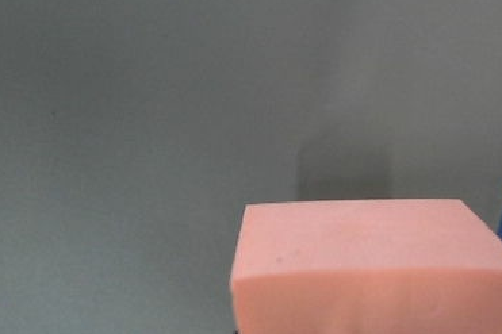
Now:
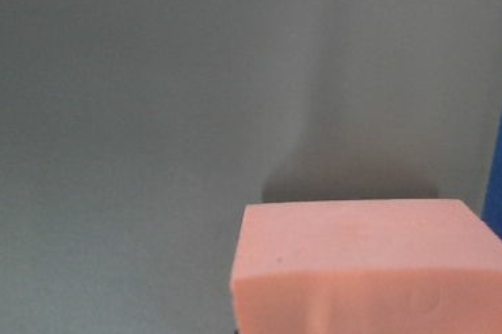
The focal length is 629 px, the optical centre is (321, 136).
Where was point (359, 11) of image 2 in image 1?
[389, 89]
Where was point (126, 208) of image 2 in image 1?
[157, 232]
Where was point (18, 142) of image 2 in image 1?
[72, 160]
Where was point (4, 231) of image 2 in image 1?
[47, 237]
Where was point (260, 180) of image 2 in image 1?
hidden
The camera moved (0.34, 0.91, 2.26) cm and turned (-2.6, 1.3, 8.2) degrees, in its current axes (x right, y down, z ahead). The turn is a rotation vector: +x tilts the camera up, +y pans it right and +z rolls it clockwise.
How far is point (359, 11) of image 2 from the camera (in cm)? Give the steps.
Same point in image 1: (389, 89)
Lens distortion: small
Corrected for the turn = (389, 89) rotated by (2.6, -1.3, -8.2) degrees = (365, 52)
Shift in y = 52 - 11 = 41 px
Pixels from centre = 52 - 136 = -84 px
Depth = (focal length * move down - pixels from centre * move ahead) / shift = (629 * 0.91 - (-84) * 2.26) / 41 = (572.39 - (-189.84)) / 41 = 762.23 / 41 = 18.6 cm
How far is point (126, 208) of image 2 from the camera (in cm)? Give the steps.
Same point in image 1: (157, 232)
Lens distortion: small
Corrected for the turn = (157, 232) rotated by (2.6, -1.3, -8.2) degrees = (156, 227)
Shift in x = 156 - 126 = 30 px
Pixels from centre = 156 - 321 = -165 px
Depth = (focal length * move right - pixels from centre * move ahead) / shift = (629 * 0.34 - (-165) * 2.26) / 30 = (213.86 - (-372.9)) / 30 = 586.76 / 30 = 19.6 cm
